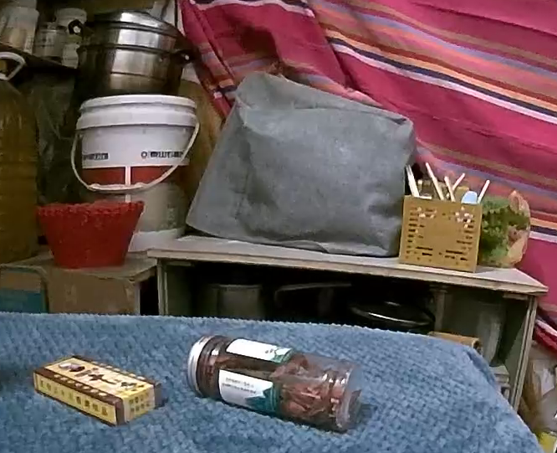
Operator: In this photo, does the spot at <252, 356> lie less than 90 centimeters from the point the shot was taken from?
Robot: yep
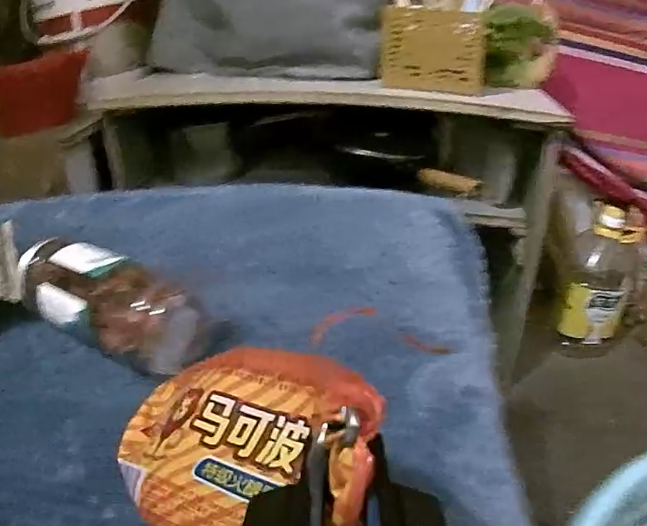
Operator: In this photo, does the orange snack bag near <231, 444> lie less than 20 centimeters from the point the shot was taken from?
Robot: yep
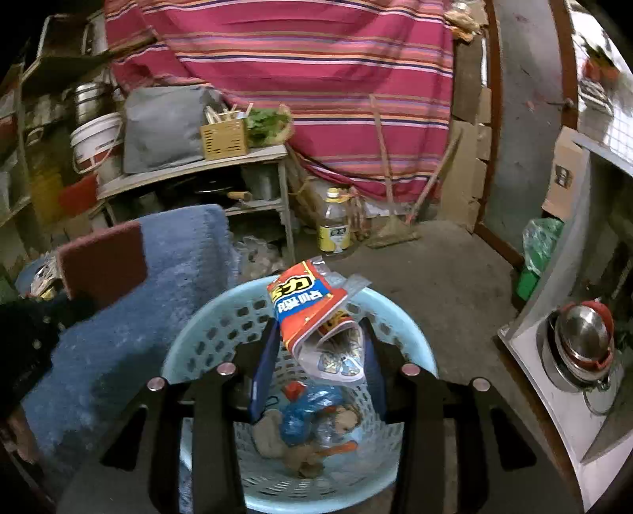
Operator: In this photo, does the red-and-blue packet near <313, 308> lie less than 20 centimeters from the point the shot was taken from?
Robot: yep
